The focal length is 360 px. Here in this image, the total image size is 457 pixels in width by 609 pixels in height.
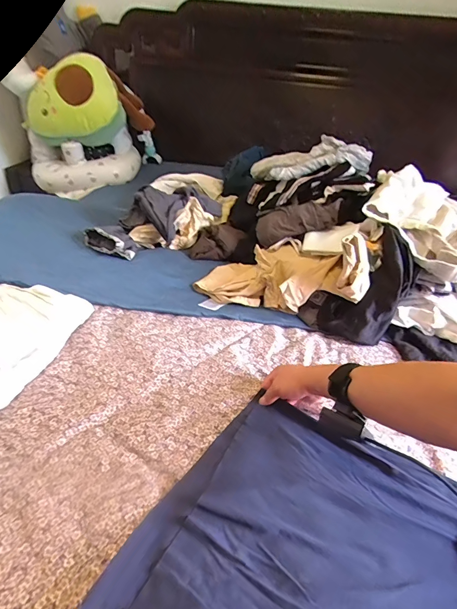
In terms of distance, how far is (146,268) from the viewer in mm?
856

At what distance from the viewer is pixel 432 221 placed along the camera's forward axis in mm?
812

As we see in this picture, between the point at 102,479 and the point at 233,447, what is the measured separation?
182mm

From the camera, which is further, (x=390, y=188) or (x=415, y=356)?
(x=390, y=188)

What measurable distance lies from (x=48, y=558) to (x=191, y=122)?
1.783m

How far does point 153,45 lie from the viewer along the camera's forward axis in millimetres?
1535

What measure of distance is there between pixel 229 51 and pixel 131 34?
1.418ft

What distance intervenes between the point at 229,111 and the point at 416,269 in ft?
4.021

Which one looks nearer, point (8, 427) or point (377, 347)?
point (8, 427)

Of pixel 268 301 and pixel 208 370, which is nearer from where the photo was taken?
pixel 208 370

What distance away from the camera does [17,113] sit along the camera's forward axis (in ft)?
5.058

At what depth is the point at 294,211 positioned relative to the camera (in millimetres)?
863

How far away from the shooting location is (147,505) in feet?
1.495

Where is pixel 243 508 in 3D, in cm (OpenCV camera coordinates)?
(1.9, 25.6, 44.8)

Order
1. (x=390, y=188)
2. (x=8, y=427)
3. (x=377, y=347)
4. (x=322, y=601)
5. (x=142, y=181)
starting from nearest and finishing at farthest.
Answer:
1. (x=322, y=601)
2. (x=8, y=427)
3. (x=377, y=347)
4. (x=390, y=188)
5. (x=142, y=181)

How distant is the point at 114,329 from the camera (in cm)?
72.3

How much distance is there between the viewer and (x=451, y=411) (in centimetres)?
34.9

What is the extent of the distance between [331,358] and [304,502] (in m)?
0.303

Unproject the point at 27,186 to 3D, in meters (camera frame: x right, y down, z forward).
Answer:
(-0.889, -0.521, 1.578)

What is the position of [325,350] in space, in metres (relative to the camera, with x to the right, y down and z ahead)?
(0.194, 0.093, 0.719)

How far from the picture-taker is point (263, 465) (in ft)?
1.637

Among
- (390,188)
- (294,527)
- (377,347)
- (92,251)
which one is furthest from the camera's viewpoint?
(92,251)

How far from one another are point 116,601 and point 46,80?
154.8 cm
